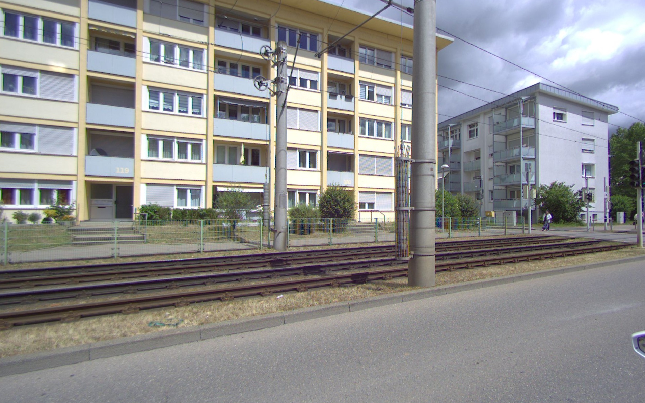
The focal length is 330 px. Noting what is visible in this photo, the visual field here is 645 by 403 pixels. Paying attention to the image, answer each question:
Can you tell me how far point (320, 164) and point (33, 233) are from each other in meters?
15.3

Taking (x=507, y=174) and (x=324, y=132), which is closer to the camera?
(x=324, y=132)

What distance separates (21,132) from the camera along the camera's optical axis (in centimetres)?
1661

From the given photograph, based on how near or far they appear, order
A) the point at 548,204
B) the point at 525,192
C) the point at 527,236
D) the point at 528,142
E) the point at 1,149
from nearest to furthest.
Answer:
the point at 1,149 → the point at 527,236 → the point at 525,192 → the point at 548,204 → the point at 528,142

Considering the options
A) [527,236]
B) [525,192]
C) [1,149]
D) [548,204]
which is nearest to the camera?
[1,149]

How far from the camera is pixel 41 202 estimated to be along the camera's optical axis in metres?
16.8

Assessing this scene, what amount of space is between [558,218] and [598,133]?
46.3ft

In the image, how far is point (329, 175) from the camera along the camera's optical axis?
23104mm

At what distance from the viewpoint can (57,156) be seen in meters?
16.9

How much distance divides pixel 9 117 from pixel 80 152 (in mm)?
3227

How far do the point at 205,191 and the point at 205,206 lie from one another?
2.71 ft

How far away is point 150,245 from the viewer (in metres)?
12.4

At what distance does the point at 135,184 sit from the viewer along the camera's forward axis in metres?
18.1

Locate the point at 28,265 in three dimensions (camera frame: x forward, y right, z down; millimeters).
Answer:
(8830, -7760, 1631)

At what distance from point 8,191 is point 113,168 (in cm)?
466

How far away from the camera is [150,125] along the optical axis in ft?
61.2

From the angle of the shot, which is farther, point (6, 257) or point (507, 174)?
point (507, 174)

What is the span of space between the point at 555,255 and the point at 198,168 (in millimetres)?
17734

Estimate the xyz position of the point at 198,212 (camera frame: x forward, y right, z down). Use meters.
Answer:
(17.06, -6.36, 0.52)

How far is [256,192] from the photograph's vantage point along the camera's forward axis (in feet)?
72.3

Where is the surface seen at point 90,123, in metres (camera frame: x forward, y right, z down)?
(17.35, -12.04, -3.88)

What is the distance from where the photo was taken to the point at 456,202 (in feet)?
74.3

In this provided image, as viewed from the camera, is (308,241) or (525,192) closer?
(308,241)
